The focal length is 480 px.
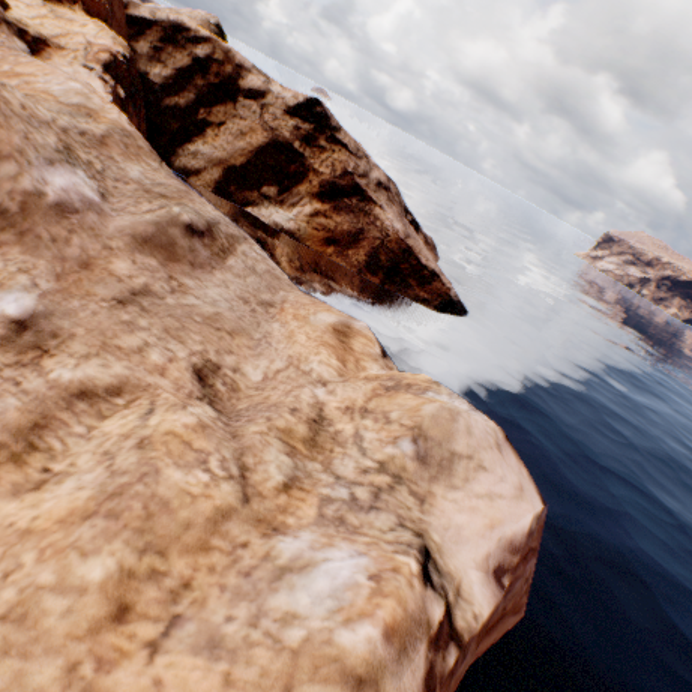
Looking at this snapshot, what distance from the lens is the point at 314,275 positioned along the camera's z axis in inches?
1356

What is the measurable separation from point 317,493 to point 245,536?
1.35m

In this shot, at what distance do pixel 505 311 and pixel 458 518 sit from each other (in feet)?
160

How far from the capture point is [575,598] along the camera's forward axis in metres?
19.5

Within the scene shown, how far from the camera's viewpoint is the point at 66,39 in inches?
999

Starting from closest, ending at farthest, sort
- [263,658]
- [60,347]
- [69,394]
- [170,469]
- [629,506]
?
[263,658] < [170,469] < [69,394] < [60,347] < [629,506]

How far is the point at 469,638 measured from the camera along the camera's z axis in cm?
590

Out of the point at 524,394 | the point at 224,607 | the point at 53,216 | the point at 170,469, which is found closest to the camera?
the point at 224,607

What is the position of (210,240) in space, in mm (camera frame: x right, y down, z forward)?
(-3149, -2429, 10900)

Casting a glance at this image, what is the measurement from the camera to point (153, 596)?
5.00 metres

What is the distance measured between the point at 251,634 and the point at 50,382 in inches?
193

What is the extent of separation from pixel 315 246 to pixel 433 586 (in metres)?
35.1

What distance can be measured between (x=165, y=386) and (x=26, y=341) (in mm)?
2306

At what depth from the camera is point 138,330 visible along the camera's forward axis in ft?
28.0

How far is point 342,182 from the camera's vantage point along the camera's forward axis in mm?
39417

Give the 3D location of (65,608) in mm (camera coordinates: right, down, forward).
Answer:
(-2903, 2710, 4675)

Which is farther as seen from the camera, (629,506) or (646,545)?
(629,506)

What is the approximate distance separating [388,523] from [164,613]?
3.06 m

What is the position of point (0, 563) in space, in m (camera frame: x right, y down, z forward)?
(-3.80, 2.39, 4.92)

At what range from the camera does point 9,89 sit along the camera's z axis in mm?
9595

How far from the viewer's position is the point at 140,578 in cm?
510

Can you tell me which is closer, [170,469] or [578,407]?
[170,469]

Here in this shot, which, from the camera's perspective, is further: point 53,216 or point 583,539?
point 583,539
